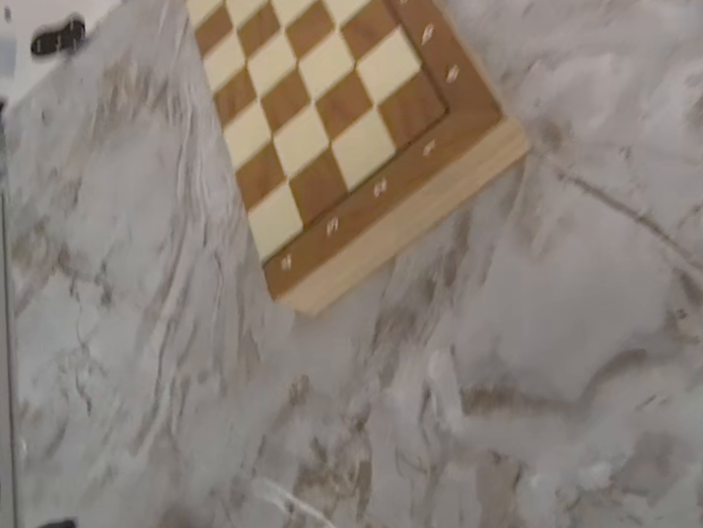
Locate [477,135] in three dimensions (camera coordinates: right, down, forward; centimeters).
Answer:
(4.7, -4.4, 23.7)

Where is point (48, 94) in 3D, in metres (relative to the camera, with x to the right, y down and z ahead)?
(-0.211, -0.114, 0.482)

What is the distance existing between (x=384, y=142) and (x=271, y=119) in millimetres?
64

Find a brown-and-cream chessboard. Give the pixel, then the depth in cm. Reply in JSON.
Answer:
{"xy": [330, 53], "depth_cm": 28.9}

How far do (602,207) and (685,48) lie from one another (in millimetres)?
64

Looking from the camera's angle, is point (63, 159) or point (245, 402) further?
point (63, 159)

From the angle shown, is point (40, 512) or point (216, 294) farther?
point (40, 512)

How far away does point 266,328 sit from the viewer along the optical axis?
0.308 meters

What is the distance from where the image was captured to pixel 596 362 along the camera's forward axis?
223 millimetres

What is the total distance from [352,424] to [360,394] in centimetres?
1.1

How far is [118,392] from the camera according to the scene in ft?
1.159

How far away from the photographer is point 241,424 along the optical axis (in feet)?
0.994

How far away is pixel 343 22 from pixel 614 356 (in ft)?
0.571

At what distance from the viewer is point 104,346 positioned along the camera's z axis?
1.211ft

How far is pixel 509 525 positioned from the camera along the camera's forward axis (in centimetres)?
22.8

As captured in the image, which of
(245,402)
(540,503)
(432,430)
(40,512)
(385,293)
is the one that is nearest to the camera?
(540,503)

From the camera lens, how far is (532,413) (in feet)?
0.758

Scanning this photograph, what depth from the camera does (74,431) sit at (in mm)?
364
